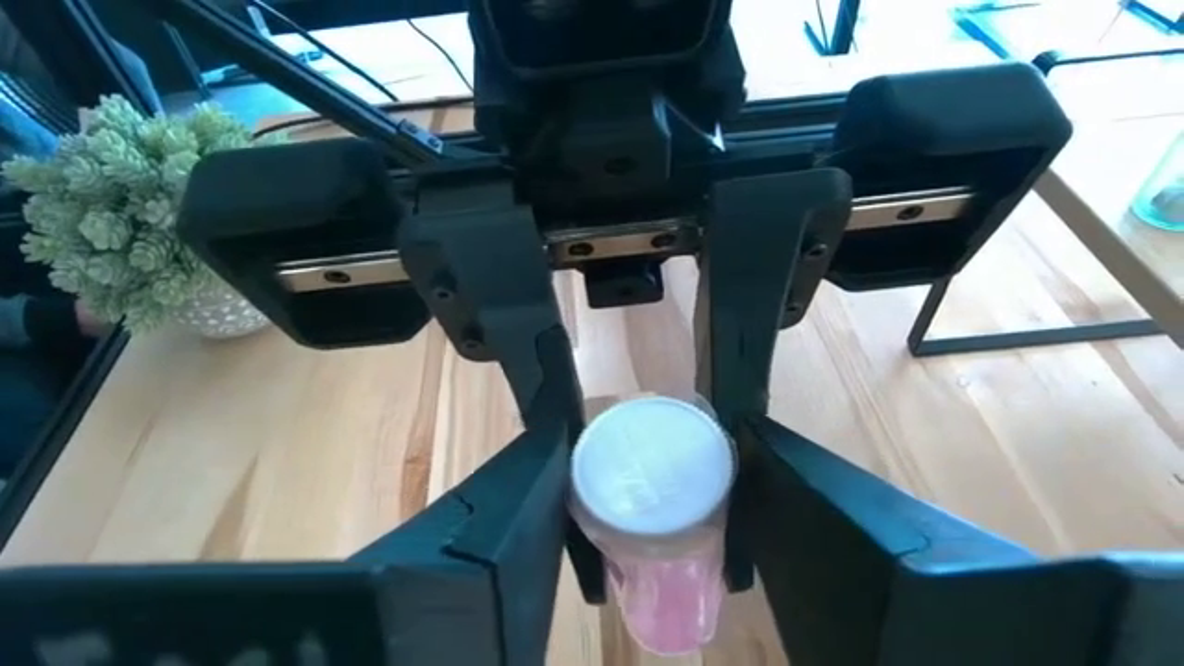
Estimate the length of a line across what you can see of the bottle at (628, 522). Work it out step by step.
True size ~ 2.4 cm
Edges: (574, 517), (723, 531)
Size in the image = sqrt((723 - 574)**2 + (531 - 517)**2) = 150 px
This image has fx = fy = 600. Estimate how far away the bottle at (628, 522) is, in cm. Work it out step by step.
Depth = focal length * true size / size in the image = 600 * 2.4 / 150 = 9.6 cm
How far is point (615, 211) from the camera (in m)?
0.14
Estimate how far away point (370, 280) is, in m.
0.14
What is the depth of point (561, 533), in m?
0.09
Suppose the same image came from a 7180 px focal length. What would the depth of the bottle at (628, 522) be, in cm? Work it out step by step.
Depth = focal length * true size / size in the image = 7180 * 2.4 / 150 = 114.9 cm
